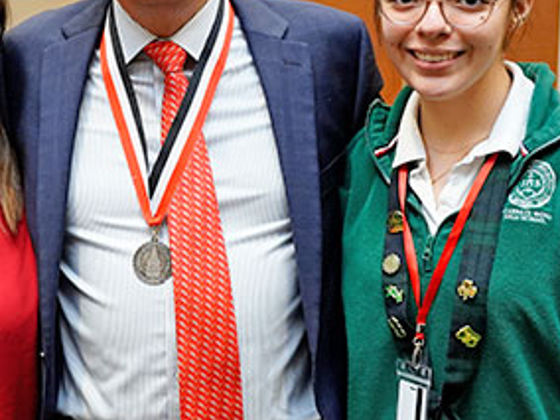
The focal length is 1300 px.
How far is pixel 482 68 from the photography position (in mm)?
1639

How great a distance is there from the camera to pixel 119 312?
183 cm

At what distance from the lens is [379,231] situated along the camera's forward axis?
1702 mm

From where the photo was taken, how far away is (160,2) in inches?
74.6

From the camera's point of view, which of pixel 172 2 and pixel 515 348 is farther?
pixel 172 2

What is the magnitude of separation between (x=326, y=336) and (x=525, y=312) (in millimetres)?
355

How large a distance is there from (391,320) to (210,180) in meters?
0.36

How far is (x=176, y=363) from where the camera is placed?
1799mm

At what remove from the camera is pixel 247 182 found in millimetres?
1870

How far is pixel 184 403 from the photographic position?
5.83 ft

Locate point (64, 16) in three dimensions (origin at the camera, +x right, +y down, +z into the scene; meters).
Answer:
(-0.34, -0.31, 2.04)

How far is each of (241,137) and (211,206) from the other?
13 cm

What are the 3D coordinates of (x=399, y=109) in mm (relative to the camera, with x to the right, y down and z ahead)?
(160, -136, 1795)

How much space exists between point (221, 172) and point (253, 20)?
0.26 m

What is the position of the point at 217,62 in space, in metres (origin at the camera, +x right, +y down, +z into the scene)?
(-0.09, -0.22, 1.91)

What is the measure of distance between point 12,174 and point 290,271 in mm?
433

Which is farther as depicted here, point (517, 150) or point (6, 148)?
point (6, 148)

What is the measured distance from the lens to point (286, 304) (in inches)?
73.1

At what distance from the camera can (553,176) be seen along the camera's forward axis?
159 centimetres

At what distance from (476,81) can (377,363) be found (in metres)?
0.38
